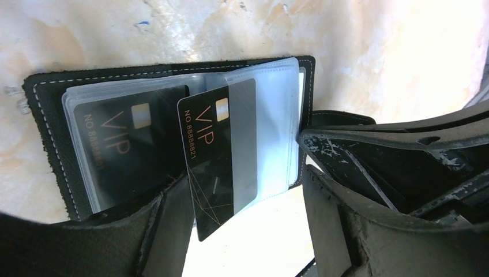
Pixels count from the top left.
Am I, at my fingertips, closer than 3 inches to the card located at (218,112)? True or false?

True.

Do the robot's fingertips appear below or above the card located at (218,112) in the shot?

Below.

